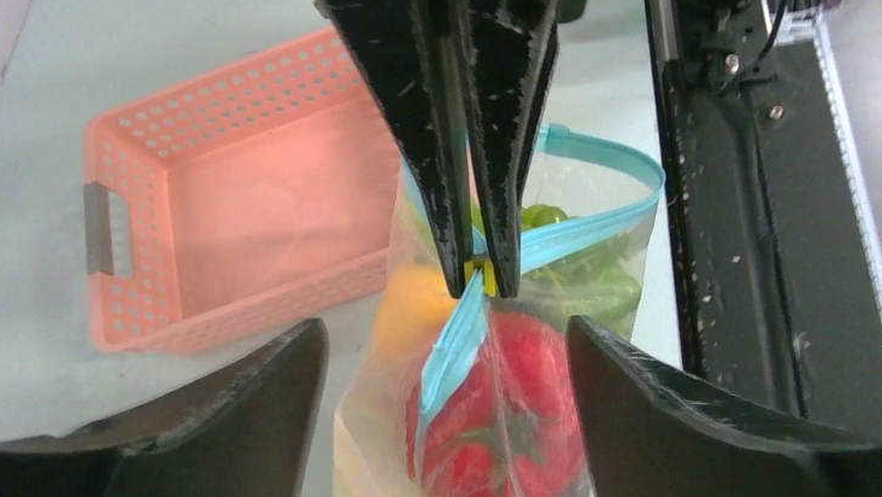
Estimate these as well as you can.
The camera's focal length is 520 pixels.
How far apart sideways are the gripper tips and the pink plastic basket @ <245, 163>, and in what direction?
1: left: 19.2 cm
2: right: 19.2 cm
1: left: 19.2 cm

In this wrist-cam shot, is the light blue zipper @ <553, 241> on the left or the right side of the fingers?
1: left
2: right
2: right

